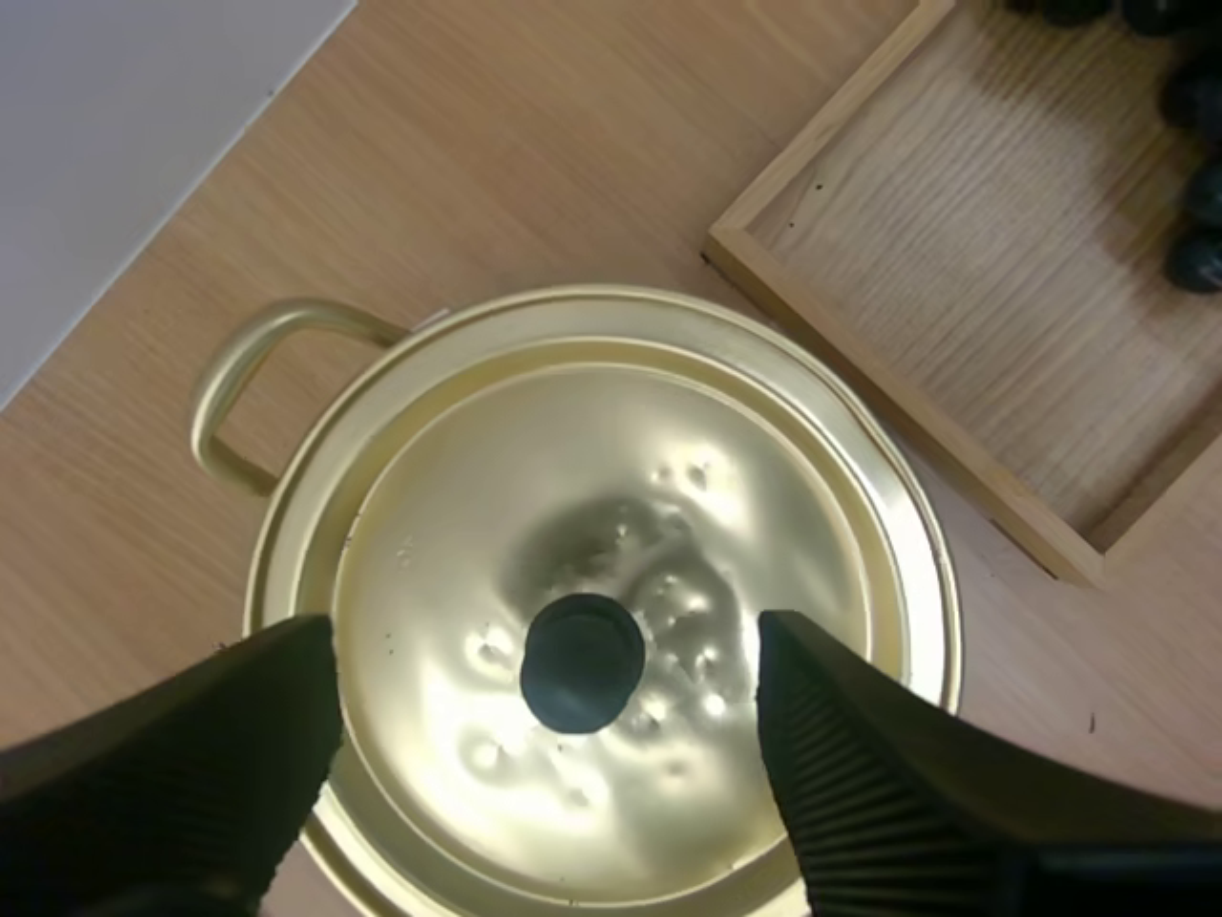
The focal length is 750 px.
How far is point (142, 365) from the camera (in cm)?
26.1
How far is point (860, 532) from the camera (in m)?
0.18
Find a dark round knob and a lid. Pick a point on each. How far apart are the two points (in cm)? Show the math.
Dark round knob: pixel (583, 663), depth ≈ 15.1 cm
Lid: pixel (631, 463), depth ≈ 18.0 cm
Offset in the image plane ≈ 4.2 cm
Depth offset = 18.0 - 15.1 = 2.9 cm
Straight-line distance = sqrt(offset in the image plane^2 + depth offset^2) = sqrt(4.2^2 + 2.9^2) = 5.1 cm
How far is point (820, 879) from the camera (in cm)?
8.9
